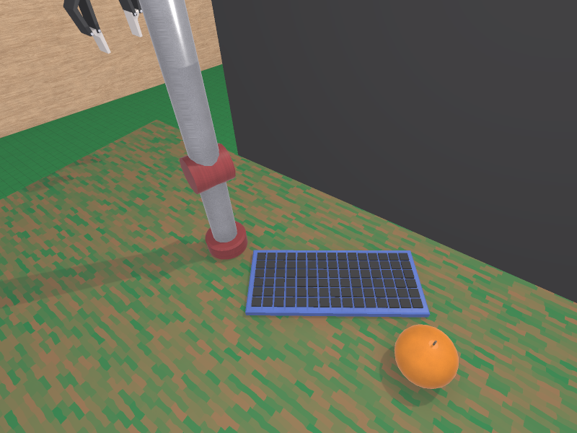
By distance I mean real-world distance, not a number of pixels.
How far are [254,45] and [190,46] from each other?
73.6 centimetres

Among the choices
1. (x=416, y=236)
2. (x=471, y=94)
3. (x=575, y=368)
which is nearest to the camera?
(x=575, y=368)

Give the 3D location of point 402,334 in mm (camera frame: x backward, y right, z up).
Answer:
(-442, 161, -167)

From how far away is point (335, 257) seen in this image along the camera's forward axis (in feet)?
1.91

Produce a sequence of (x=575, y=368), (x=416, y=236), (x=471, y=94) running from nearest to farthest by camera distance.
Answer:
(x=575, y=368)
(x=416, y=236)
(x=471, y=94)

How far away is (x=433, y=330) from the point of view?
42.8 centimetres

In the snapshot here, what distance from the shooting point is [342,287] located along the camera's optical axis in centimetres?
54.1

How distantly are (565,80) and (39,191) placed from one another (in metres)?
1.19

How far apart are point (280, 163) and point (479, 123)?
2.378 ft

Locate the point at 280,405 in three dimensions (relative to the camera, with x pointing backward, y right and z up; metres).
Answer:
(-0.432, -0.011, -0.261)

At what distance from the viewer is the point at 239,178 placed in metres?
0.78

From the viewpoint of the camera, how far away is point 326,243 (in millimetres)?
628

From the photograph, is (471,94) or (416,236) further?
(471,94)

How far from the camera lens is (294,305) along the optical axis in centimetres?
51.7

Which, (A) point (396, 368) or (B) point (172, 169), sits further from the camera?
(B) point (172, 169)

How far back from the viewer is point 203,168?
0.46m

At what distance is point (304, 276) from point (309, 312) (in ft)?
0.22

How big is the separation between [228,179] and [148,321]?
10.80 inches

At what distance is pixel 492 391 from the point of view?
0.44m

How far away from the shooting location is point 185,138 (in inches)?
17.15

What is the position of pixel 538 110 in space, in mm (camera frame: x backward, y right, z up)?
(-668, 535, 226)

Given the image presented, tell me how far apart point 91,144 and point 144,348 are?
94.70 inches
